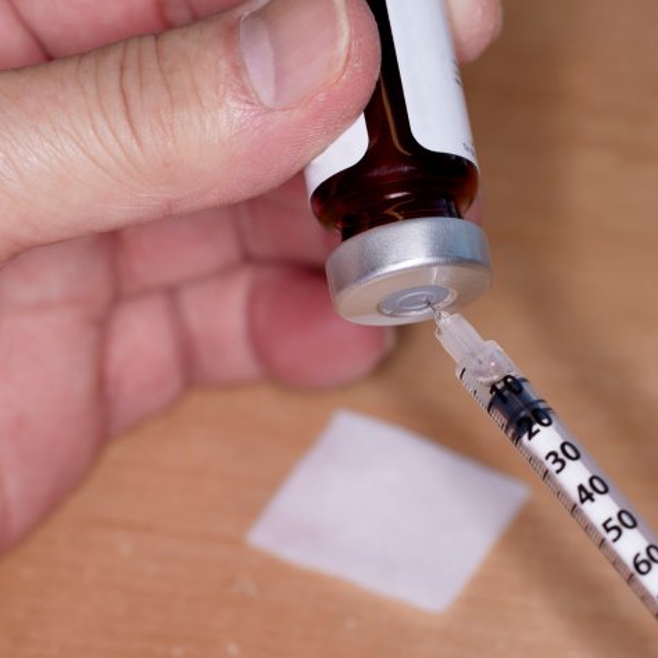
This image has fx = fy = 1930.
1. Depth estimate for the silver aluminum cap, please.
1) 48 centimetres
2) 23 centimetres
3) 11 centimetres
2) 23 centimetres
2. Is the breadth of the white alcohol wipe smaller than 1 centimetre?
1) Yes
2) No
2) No
3. Find the depth of the white alcohol wipe.
1) 29 centimetres
2) 15 centimetres
3) 8 centimetres
4) 4 centimetres
1) 29 centimetres
